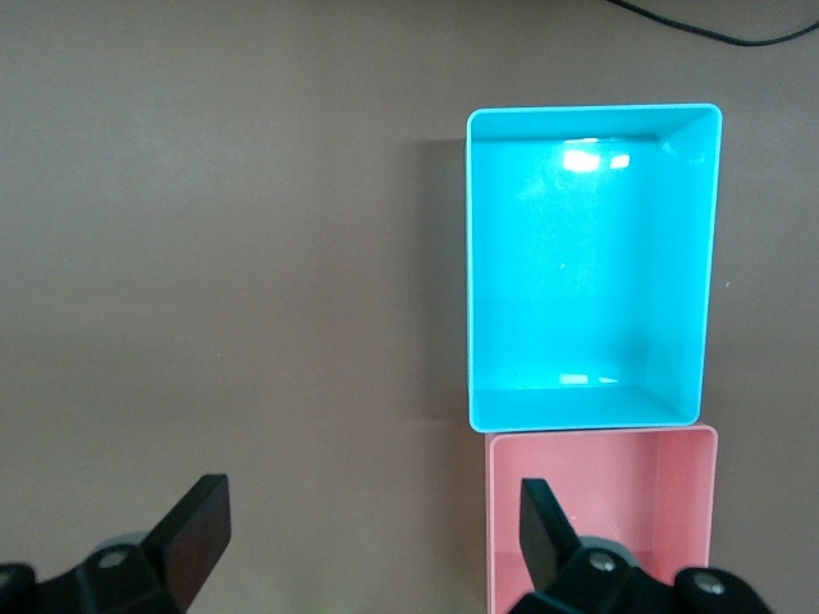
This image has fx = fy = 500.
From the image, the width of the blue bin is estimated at 9.8 in.
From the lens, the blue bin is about 22.4 in away.
